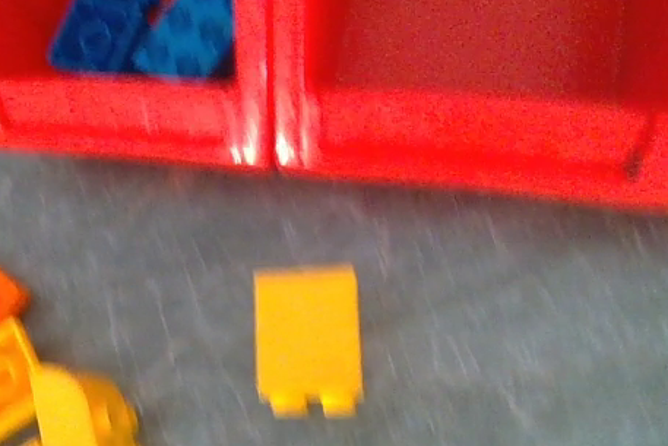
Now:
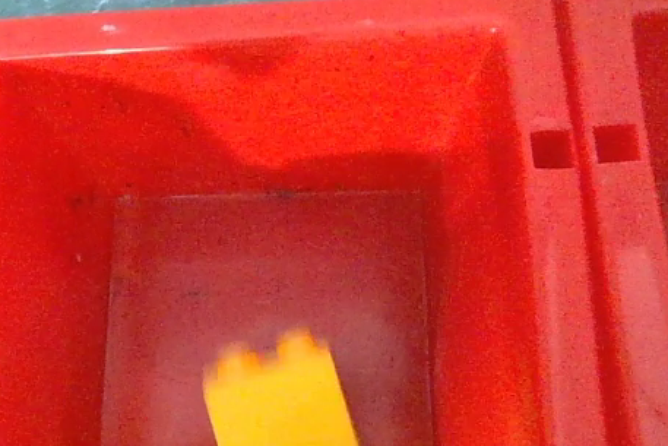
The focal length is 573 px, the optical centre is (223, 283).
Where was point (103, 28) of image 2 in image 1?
out of view
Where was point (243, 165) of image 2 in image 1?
out of view
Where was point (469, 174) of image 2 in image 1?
out of view
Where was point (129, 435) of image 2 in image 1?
out of view
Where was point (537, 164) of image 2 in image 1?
out of view
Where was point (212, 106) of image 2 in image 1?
out of view
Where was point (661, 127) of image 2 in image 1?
out of view
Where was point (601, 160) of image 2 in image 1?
out of view
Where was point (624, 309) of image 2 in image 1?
out of view
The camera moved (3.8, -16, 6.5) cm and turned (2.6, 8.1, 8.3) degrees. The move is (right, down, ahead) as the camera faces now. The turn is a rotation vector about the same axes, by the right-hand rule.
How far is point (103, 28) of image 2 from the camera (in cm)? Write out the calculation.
In image 1: out of view, so can't triangulate
Estimated depth ≈ 11.6 cm
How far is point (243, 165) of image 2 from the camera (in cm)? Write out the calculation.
In image 1: out of view, so can't triangulate
Estimated depth ≈ 16.2 cm
